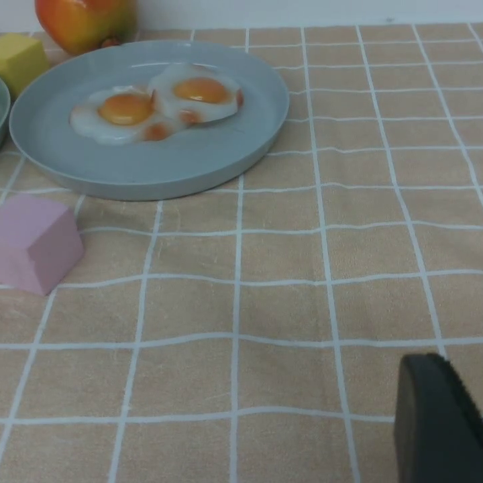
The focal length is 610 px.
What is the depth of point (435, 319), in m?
0.294
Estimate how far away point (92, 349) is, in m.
0.288
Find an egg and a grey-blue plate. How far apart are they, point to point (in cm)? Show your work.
Egg: pixel (196, 94), depth ≈ 43.2 cm
Grey-blue plate: pixel (176, 166), depth ≈ 39.1 cm
Offset across the image ≈ 5.7 cm
Depth offset = 43.2 - 39.1 = 4.1 cm
Straight-line distance = sqrt(offset across the image^2 + depth offset^2) = sqrt(5.7^2 + 4.1^2) = 7.0 cm
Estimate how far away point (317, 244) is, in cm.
33.5
